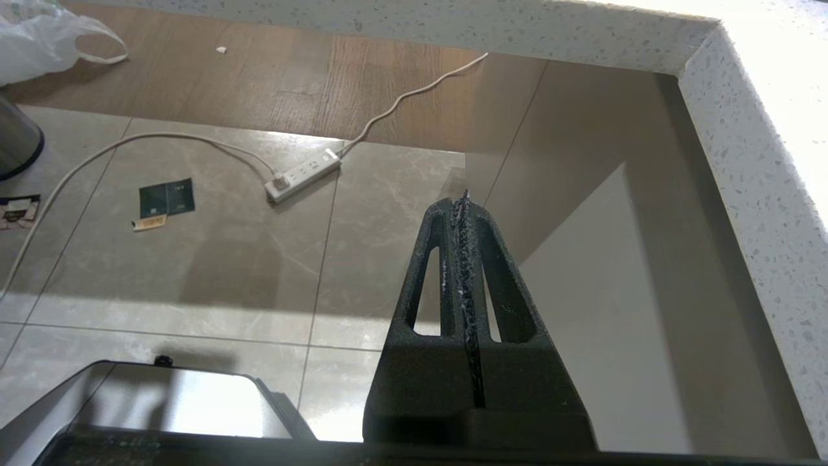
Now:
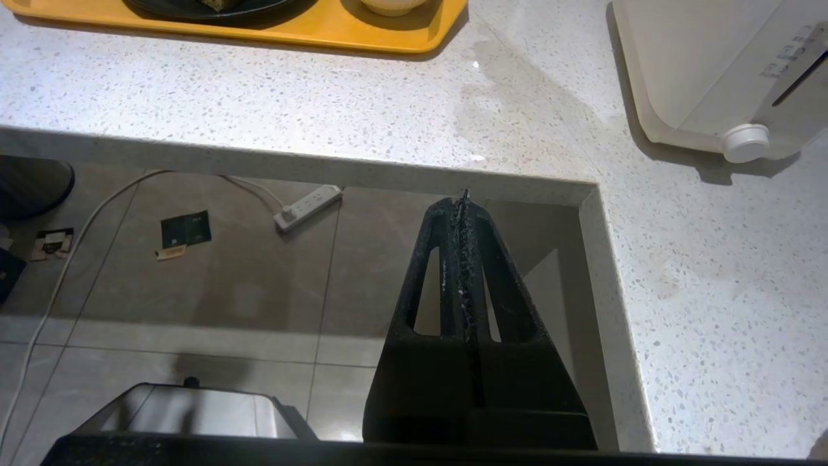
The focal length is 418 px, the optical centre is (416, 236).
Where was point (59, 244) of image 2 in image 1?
[23, 212]
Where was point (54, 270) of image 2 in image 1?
[16, 241]
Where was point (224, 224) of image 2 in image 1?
[210, 193]
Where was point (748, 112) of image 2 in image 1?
out of view
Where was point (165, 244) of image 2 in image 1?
[143, 214]
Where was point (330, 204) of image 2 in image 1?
[328, 172]
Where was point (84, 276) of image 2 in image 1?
[50, 247]
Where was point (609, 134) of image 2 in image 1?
out of view
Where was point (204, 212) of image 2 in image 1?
[188, 180]
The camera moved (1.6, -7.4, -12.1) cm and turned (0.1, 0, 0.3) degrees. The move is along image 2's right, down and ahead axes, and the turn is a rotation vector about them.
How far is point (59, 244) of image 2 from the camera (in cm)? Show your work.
In image 1: (23, 212)
Lens distortion: small
Corrected for the turn = (23, 212) rotated by (-0.1, 0, -0.3) degrees = (23, 215)
Shift in x = 23 - 59 = -36 px
Pixels from centre = 23 - 416 = -393 px
Depth = (focal length · move right - pixels from centre · move ahead) / shift = (418 · 1.6 - (-393) · (-12.1)) / (-36) = (668.8 - 4755.3) / (-36) = -4086.5 / (-36) = 113.5 cm
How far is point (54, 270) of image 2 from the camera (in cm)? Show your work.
In image 1: (16, 241)
Lens distortion: small
Corrected for the turn = (16, 241) rotated by (-0.1, 0, -0.3) degrees = (16, 244)
Shift in x = 16 - 54 = -38 px
Pixels from centre = 16 - 416 = -400 px
Depth = (focal length · move right - pixels from centre · move ahead) / shift = (418 · 1.6 - (-400) · (-12.1)) / (-38) = (668.8 - 4840) / (-38) = -4171.2 / (-38) = 109.8 cm
